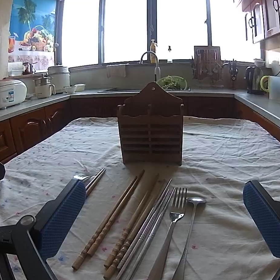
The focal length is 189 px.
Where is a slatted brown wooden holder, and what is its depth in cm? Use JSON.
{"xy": [151, 135], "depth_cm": 41.7}
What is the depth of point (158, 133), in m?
0.416
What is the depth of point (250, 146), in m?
0.505
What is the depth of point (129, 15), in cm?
200.2
